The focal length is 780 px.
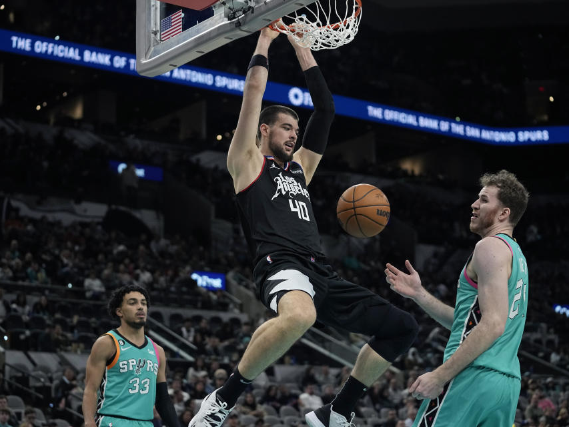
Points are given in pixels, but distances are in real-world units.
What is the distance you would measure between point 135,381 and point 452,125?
30.1 meters

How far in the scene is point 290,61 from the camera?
32249 millimetres

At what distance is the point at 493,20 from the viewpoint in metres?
37.8

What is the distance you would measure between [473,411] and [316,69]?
3074 mm

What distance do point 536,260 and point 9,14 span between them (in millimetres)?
24060

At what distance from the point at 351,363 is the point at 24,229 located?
915cm

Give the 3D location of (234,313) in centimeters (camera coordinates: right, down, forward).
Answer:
(-130, 259, 2016)

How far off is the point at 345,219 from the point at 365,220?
160 mm

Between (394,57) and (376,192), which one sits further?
(394,57)

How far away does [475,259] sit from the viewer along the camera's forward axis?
171 inches

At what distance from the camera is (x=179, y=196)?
27671 mm

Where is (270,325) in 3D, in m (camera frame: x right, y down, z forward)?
(-0.09, 0.73, 5.06)

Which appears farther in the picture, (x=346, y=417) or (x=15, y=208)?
(x=15, y=208)

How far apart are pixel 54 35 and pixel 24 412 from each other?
17656mm

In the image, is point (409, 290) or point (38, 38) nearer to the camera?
point (409, 290)

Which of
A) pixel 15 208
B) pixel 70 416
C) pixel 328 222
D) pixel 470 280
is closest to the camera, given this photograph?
pixel 470 280

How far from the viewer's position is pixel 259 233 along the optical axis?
5430 millimetres

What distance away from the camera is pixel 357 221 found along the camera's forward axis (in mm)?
6056

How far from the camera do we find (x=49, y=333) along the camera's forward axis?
14689mm

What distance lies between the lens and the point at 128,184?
1023 inches

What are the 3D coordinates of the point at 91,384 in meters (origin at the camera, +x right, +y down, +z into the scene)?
(-1.72, 1.52, 6.90)

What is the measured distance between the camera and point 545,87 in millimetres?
37982

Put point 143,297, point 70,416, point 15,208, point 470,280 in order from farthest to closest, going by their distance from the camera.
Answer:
point 15,208 > point 70,416 > point 143,297 > point 470,280
